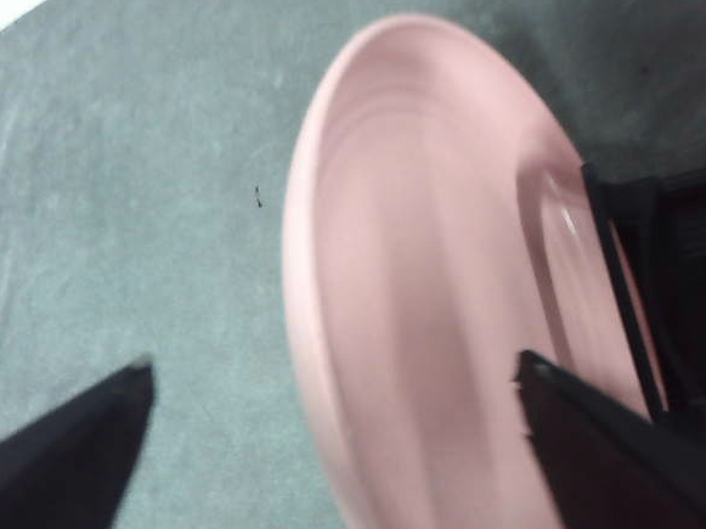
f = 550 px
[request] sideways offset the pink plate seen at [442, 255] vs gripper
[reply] right 37 millimeters
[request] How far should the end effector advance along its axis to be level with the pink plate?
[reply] 78 millimeters
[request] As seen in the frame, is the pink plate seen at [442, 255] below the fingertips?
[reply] no
